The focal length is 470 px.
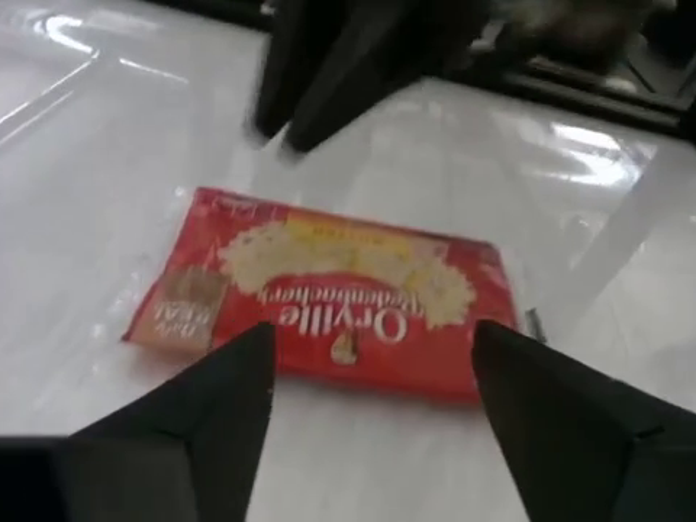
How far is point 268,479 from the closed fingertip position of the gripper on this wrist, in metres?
0.081

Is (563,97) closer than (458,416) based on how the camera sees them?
No

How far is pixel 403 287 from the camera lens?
0.680ft

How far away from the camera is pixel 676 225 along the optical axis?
1.152ft

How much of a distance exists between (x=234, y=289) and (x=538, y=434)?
137 millimetres

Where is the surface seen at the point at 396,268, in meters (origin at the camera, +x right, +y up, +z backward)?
(0.022, -0.004, -0.216)

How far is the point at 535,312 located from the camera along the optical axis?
249 mm

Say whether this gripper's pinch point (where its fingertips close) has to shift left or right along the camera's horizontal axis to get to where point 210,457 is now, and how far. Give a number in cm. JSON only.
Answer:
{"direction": "left", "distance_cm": 2.6}

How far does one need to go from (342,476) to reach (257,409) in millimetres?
91

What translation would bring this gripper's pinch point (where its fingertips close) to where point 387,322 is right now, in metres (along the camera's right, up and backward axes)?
(0.010, -0.005, -0.081)

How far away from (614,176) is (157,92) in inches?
14.25

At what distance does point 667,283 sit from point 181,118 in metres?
0.328

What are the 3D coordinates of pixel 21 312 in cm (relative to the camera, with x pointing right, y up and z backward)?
(-13.1, -2.1, -18.2)

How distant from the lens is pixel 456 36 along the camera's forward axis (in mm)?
156

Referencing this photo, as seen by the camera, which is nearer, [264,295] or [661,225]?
[264,295]

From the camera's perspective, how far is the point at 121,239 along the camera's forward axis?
221 mm

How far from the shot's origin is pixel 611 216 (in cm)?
34.1

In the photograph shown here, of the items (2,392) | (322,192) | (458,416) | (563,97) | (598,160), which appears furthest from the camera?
(563,97)

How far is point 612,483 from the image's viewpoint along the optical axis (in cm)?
6.1

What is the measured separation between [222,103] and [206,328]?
0.716 feet

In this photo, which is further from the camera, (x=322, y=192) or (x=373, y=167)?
(x=373, y=167)

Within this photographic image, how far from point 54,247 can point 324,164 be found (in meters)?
0.164

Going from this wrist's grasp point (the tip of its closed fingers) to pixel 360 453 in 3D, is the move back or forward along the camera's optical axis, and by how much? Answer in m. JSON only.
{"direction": "forward", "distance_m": 0.063}

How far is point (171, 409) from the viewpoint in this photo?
0.065 m

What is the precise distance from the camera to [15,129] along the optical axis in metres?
0.264

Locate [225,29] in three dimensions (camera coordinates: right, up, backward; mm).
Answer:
(-116, 218, -440)

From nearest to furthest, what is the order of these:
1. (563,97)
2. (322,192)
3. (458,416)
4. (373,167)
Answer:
(458,416), (322,192), (373,167), (563,97)
